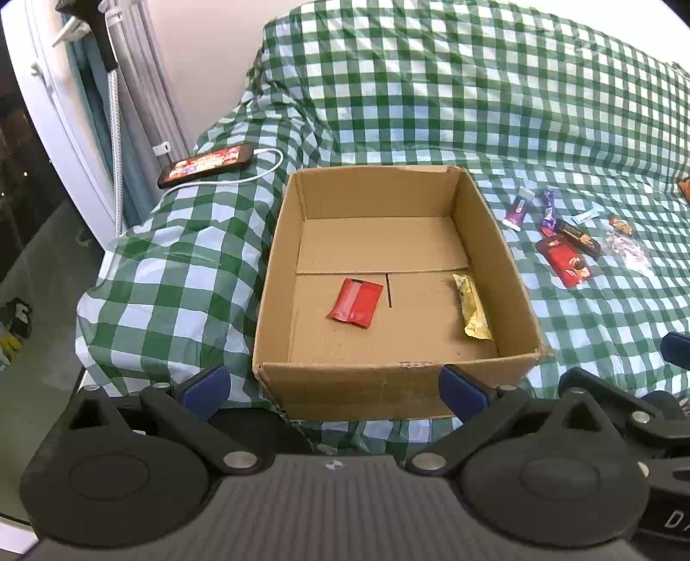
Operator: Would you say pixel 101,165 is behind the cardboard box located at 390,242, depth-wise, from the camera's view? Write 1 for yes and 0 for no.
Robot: 1
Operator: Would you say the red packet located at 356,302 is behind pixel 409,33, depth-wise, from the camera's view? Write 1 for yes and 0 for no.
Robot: 0
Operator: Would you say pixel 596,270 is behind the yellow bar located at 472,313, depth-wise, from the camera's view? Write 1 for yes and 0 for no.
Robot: 1
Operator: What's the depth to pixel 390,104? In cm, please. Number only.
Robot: 65
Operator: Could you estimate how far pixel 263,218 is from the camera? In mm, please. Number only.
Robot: 445
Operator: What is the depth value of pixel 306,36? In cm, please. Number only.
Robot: 57
